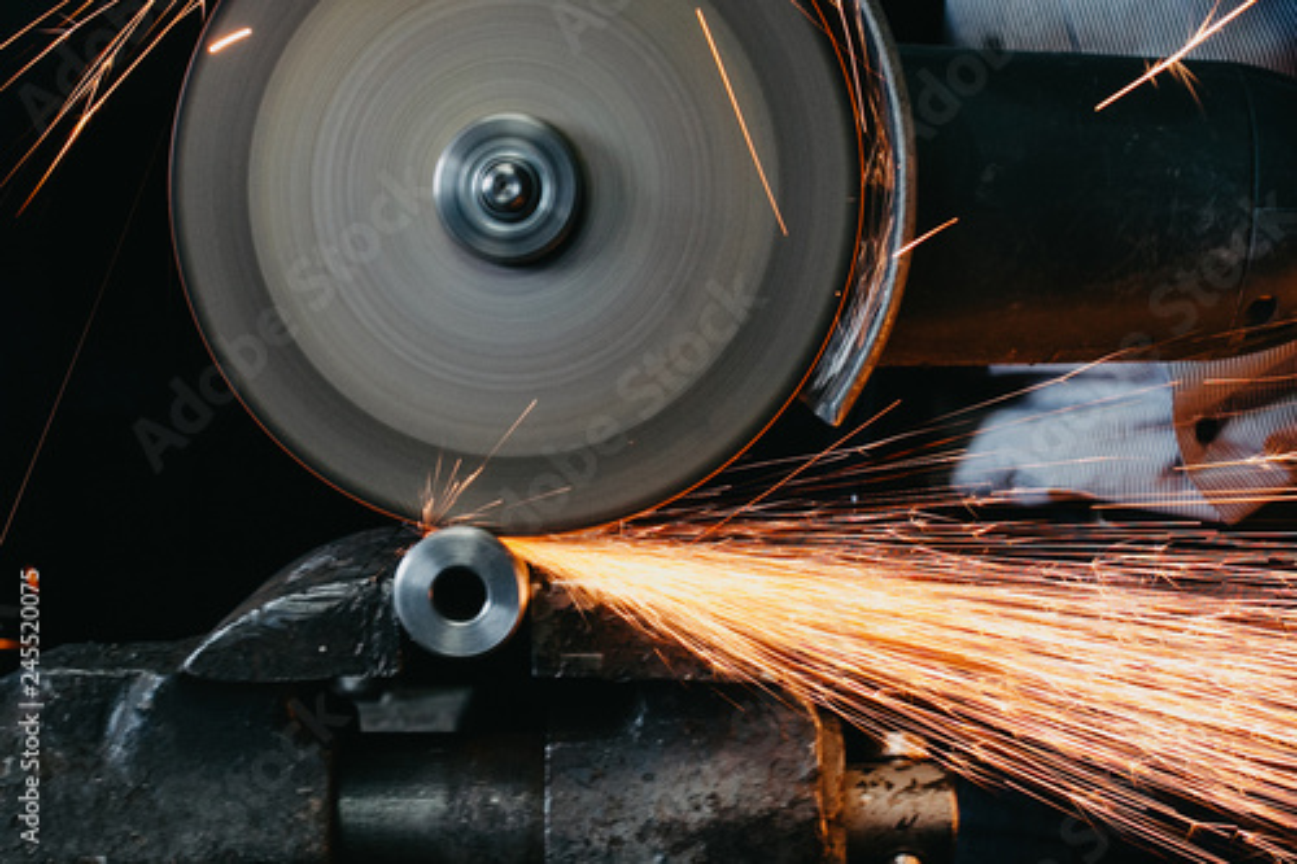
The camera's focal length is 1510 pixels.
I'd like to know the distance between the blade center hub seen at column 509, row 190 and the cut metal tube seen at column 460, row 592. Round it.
Looks like 13 cm.
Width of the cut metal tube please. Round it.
4 cm wide.
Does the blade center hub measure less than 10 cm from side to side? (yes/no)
yes
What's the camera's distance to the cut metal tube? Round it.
48 cm or so.
